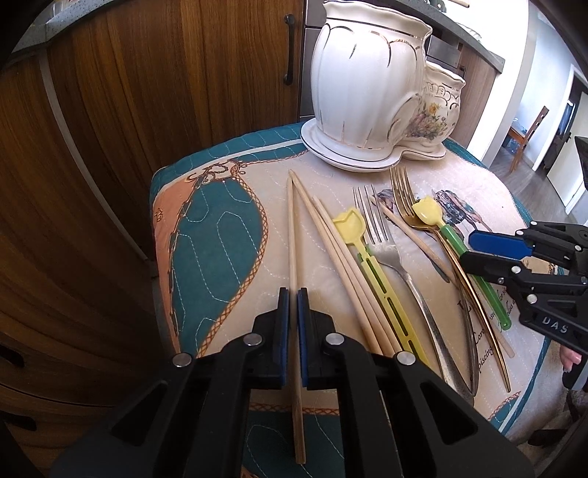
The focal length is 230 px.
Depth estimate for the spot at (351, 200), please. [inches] 7.0 in
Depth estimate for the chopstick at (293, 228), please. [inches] 6.1 in
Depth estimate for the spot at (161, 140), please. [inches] 13.7 in
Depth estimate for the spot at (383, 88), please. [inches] 4.6 in
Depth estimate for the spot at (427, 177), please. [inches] 8.1 in
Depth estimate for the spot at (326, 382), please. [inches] 2.4 in
